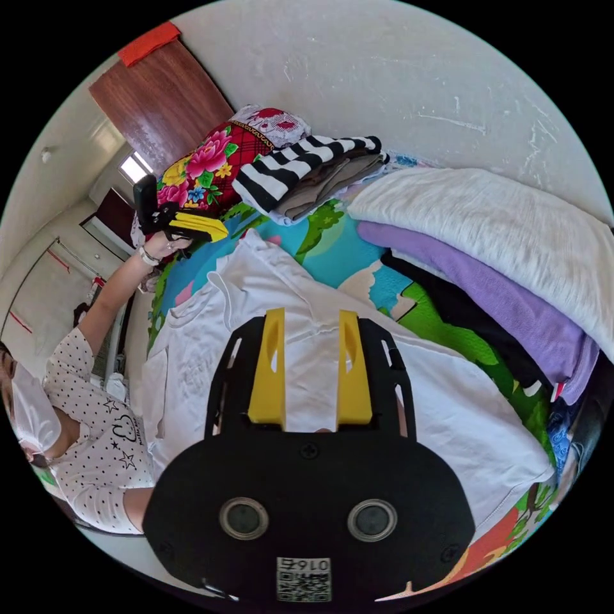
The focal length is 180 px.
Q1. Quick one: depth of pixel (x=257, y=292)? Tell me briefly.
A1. Roughly 33.1 centimeters.

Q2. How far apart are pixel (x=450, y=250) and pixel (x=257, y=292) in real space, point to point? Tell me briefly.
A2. Somewhere around 31.3 centimeters.

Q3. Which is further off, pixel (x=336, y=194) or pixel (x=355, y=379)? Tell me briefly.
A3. Farther: pixel (x=336, y=194)

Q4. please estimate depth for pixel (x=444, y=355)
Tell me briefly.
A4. 16.9 centimeters.

